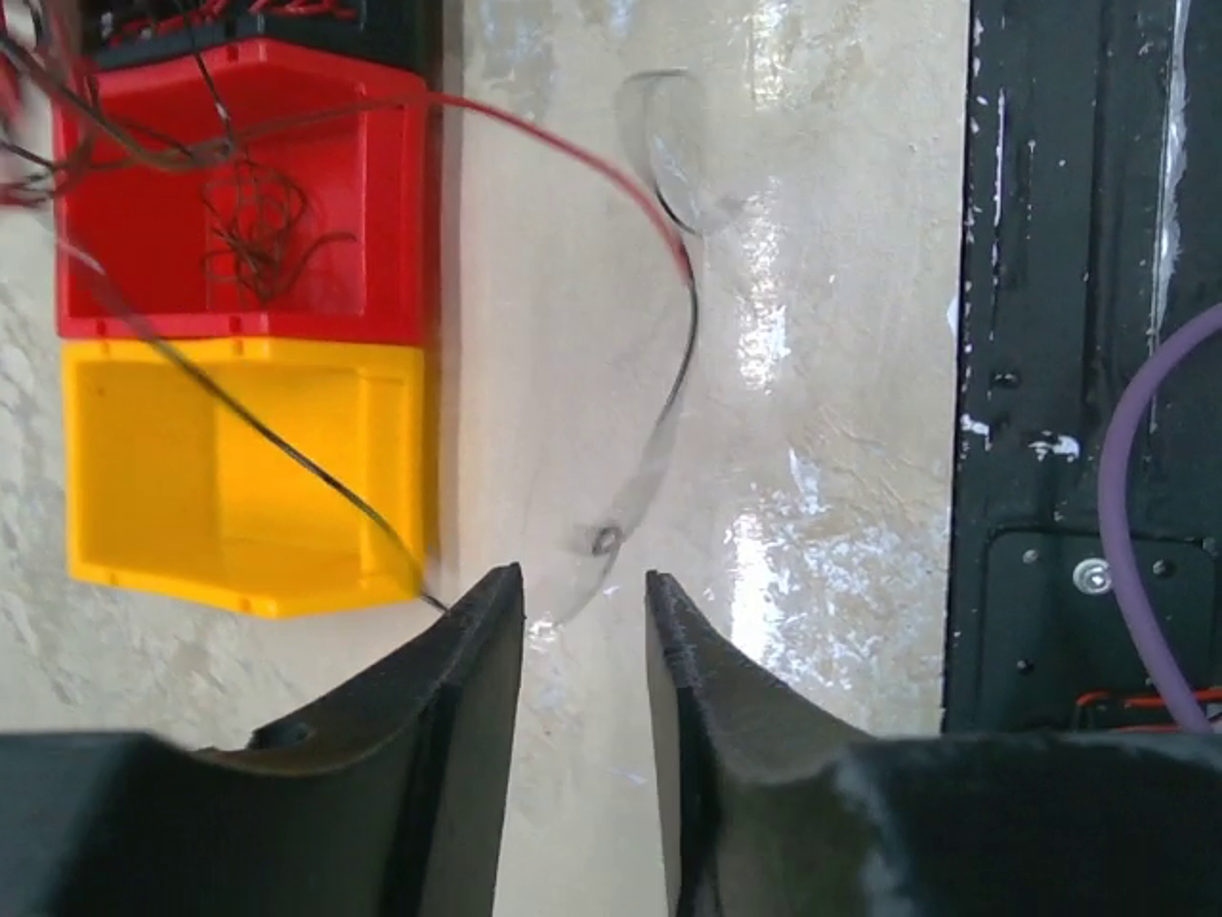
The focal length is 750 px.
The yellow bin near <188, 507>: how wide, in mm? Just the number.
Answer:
119
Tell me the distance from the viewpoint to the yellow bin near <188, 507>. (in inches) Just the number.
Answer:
16.5
